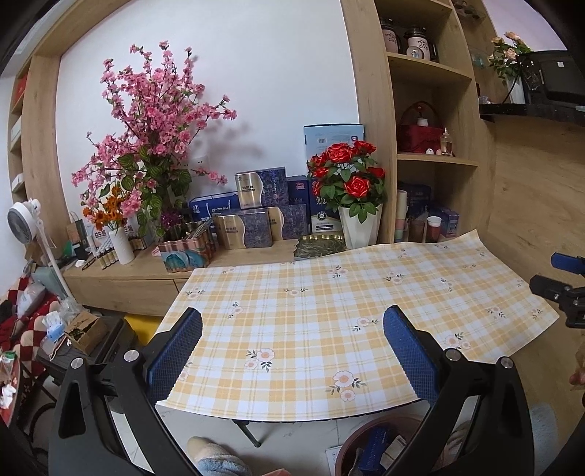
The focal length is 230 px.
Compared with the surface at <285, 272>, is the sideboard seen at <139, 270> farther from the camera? yes
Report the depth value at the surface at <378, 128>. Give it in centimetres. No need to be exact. 73 centimetres
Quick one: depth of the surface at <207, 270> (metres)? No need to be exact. 0.79 metres
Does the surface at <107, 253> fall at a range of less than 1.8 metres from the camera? yes
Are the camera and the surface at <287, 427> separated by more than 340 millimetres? yes
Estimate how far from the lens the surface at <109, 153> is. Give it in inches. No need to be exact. 26 inches
